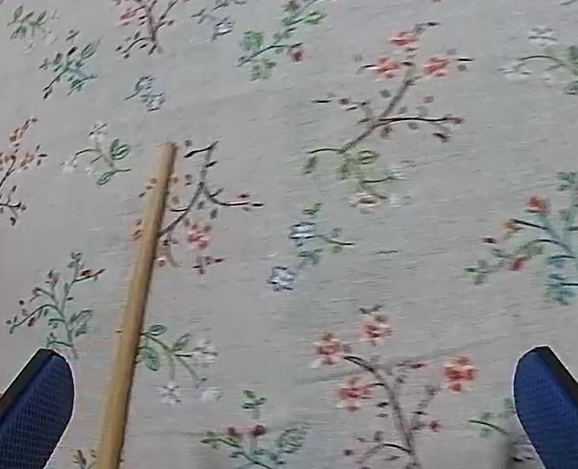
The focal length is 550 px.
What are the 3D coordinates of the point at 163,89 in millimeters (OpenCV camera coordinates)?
(-58, -66, 239)

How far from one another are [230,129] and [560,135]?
131 millimetres

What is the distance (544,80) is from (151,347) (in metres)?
0.183

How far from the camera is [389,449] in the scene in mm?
169

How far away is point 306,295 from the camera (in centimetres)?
19.2

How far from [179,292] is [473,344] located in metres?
0.110

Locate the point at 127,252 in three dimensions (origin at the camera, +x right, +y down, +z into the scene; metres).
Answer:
(-0.067, 0.008, 0.220)

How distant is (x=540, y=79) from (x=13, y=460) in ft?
0.675

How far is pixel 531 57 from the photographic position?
19.1cm

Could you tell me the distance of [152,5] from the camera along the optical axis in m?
0.256

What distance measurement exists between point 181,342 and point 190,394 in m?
0.020

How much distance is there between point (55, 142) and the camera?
0.821 ft

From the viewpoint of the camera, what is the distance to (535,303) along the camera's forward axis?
16.8 cm

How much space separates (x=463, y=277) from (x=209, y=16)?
0.546 ft

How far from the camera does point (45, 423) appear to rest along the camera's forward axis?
0.100 m

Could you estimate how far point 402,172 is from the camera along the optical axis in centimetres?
19.5

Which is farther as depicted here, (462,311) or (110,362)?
(110,362)

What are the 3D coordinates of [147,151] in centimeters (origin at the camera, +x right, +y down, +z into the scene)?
(-6.2, -3.6, 23.2)

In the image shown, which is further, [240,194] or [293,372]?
[240,194]

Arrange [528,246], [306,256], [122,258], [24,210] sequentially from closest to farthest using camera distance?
[528,246], [306,256], [122,258], [24,210]

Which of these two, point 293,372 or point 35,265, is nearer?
point 293,372

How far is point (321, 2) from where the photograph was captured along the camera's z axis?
0.228 metres

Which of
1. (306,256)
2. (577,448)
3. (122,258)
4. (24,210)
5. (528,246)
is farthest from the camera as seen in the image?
(24,210)
